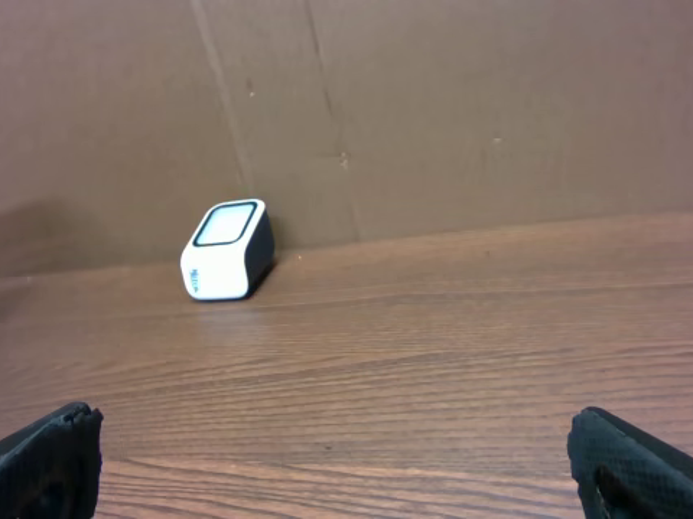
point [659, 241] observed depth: 19.4 in.
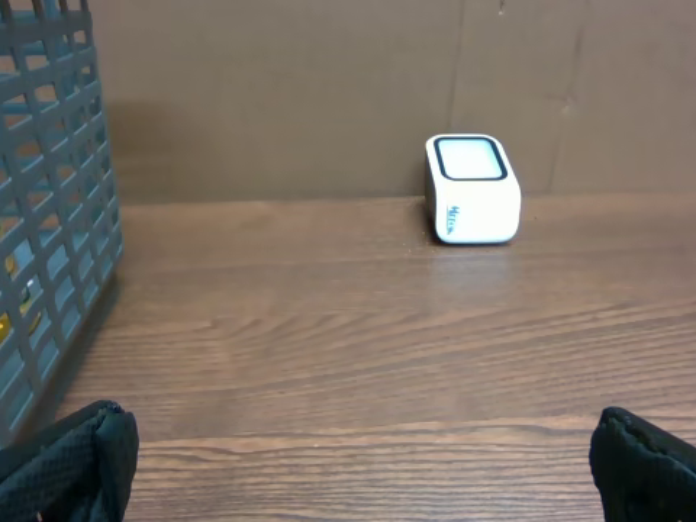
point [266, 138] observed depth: 23.2 in.
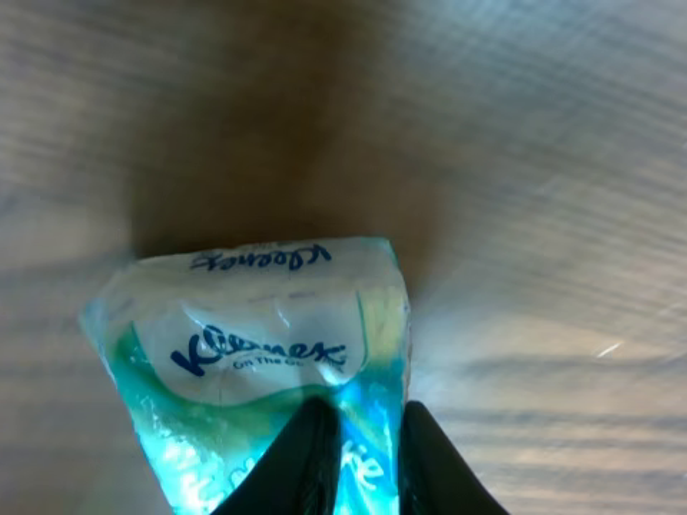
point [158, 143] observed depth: 3.4 in.
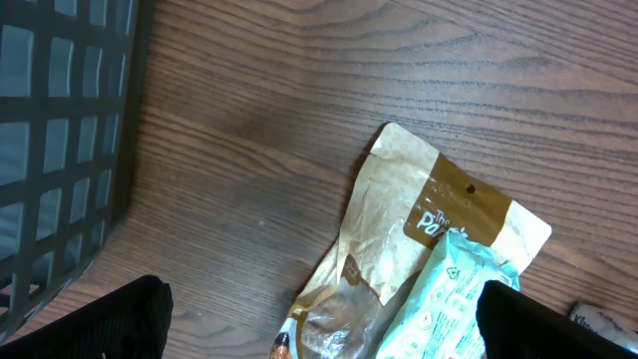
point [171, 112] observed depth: 9.6 in.
